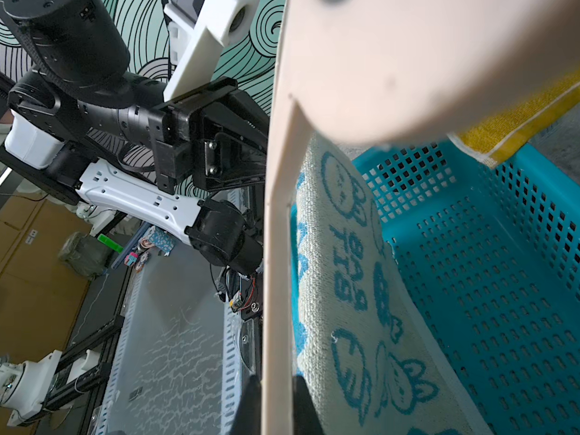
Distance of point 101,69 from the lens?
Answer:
Roughly 22.6 cm.
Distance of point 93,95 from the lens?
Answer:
Roughly 23.9 cm.
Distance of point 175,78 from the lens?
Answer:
Roughly 22.1 cm.
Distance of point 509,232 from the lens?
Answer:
Roughly 36.5 cm.
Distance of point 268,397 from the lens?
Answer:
Roughly 7.2 cm.
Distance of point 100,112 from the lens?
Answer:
Roughly 26.0 cm.
